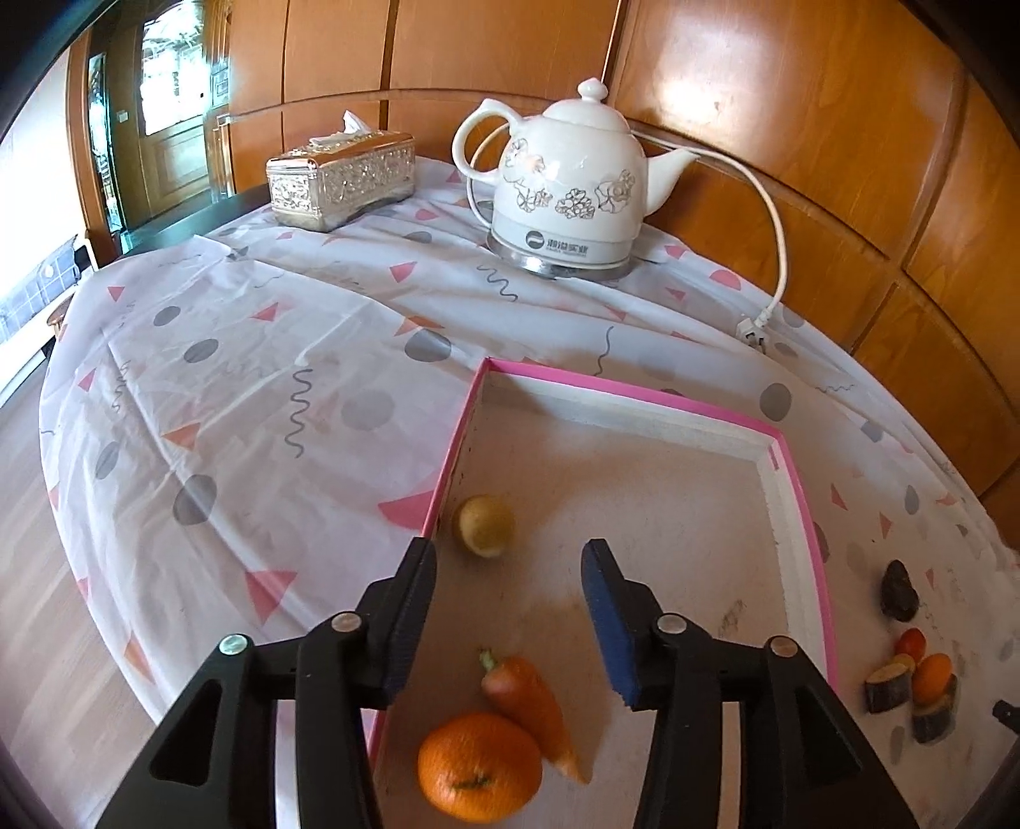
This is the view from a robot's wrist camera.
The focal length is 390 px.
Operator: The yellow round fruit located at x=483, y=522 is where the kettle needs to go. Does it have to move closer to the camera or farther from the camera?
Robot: closer
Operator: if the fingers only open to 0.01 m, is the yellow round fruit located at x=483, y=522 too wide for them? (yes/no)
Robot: yes
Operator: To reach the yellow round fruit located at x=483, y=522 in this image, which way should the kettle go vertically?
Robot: down
